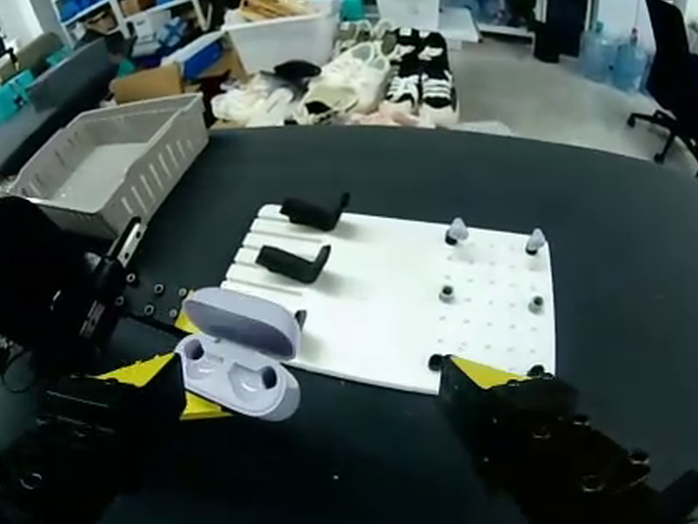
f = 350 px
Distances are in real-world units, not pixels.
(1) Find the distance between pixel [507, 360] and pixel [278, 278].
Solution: Around 0.209 m.
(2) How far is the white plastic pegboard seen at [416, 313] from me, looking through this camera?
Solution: Around 0.280 m.
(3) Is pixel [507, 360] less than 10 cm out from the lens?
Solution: Nope.
